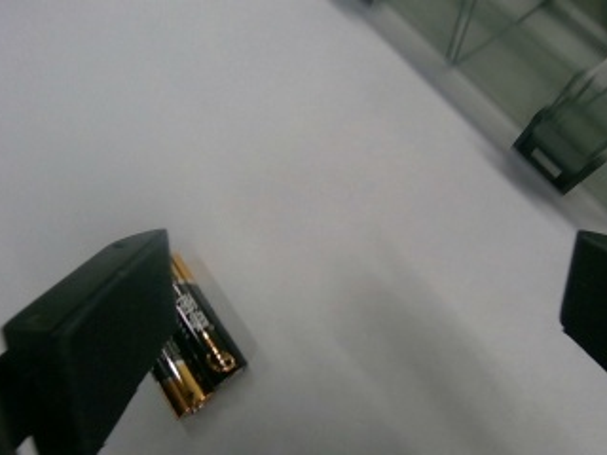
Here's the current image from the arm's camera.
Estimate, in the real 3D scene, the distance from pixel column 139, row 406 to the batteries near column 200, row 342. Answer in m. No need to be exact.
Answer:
~0.03 meters
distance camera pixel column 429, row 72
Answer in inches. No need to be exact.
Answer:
~7 inches
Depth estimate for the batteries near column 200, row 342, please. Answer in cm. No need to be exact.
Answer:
~14 centimeters
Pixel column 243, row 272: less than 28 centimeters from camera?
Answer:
yes
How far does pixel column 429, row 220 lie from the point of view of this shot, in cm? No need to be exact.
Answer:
~16 centimeters
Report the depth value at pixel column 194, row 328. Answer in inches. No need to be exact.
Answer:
~6 inches
